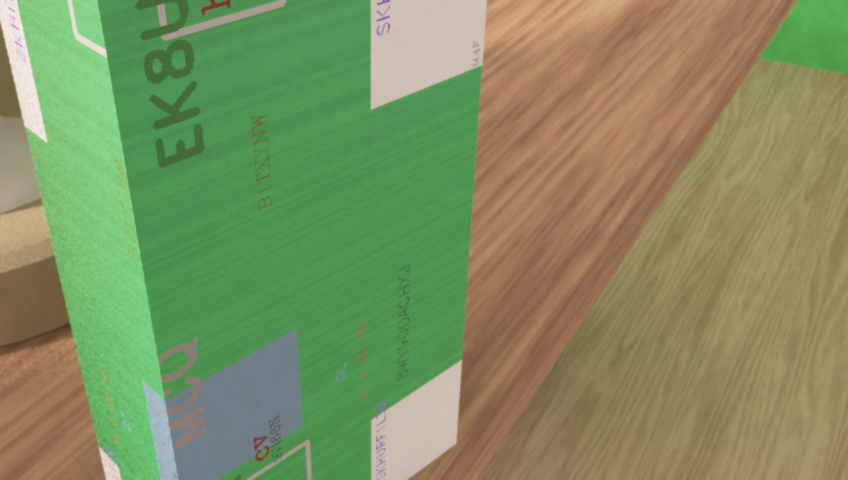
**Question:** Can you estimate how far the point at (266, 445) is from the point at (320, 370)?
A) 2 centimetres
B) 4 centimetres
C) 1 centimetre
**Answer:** A

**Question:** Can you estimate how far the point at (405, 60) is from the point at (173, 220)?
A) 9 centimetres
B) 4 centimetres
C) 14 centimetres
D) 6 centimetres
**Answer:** D

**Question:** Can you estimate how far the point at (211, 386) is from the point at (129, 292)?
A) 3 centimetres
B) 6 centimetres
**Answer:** A

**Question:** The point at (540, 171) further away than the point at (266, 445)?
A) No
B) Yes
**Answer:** B

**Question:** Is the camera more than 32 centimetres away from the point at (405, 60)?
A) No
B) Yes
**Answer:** A

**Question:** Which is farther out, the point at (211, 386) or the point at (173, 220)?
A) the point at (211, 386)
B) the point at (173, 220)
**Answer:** A

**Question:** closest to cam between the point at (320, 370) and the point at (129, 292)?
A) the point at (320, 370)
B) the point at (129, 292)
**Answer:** B

